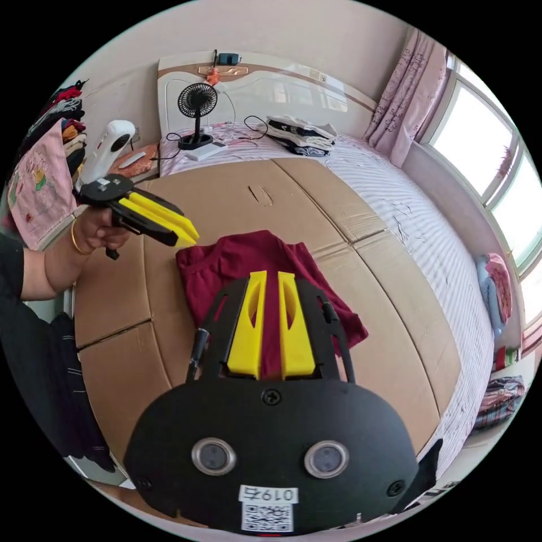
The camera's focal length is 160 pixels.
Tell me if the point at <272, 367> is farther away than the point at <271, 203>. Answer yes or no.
no
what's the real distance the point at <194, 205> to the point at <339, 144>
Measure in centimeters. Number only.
139.1
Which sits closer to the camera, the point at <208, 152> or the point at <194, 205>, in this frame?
point at <194, 205>
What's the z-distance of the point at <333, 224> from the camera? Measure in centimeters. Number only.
46.9
